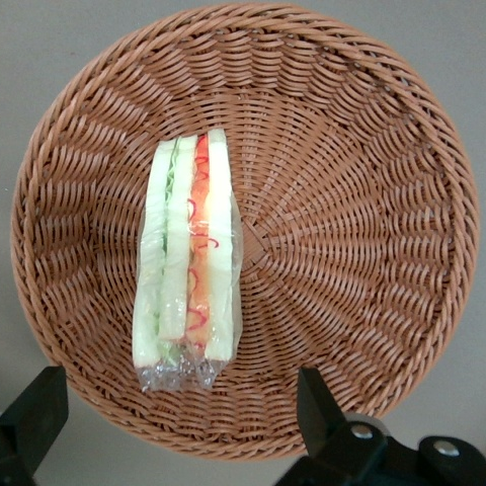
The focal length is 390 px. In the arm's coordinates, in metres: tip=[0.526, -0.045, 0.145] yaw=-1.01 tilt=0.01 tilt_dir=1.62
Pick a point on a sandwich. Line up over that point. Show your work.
Sandwich: at (186, 269)
Going straight down, the gripper lands at: (188, 355)
Offset right in the picture ≈ -0.002 m
Offset up in the picture ≈ 0.035 m
Picture right, in the arm's axes = (cos(yaw), sin(yaw)) = (cos(-1.01), sin(-1.01)) = (0.532, -0.847)
Picture up, in the arm's axes = (-sin(yaw), cos(yaw)) = (0.847, 0.532)
Move = offset right × picture right + offset up × picture up = -0.002 × (0.532, -0.847) + 0.035 × (0.847, 0.532) = (0.029, 0.020) m
New position = tip + move = (0.526, -0.045) + (0.029, 0.020) = (0.555, -0.025) m
Distance to move = √(0.029² + 0.020²) = 0.035 m
Lined up before the move (within 0.02 m)? 0.035 ≥ 0.02, so no
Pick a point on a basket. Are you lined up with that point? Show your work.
Basket: at (353, 204)
Going straight down, the gripper lands at: (188, 355)
Offset right in the picture ≈ 0.110 m
Offset up in the picture ≈ 0.063 m
Picture right, in the arm's axes = (cos(yaw), sin(yaw)) = (cos(-1.01), sin(-1.01)) = (0.532, -0.847)
Picture up, in the arm's axes = (-sin(yaw), cos(yaw)) = (0.847, 0.532)
Move = offset right × picture right + offset up × picture up = 0.110 × (0.532, -0.847) + 0.063 × (0.847, 0.532) = (0.112, -0.060) m
New position = tip + move = (0.526, -0.045) + (0.112, -0.060) = (0.638, -0.105) m
Distance to move = √(0.112² + (-0.060)²) = 0.127 m
Lined up (within 0.02 m)? 0.127 ≥ 0.02, so no
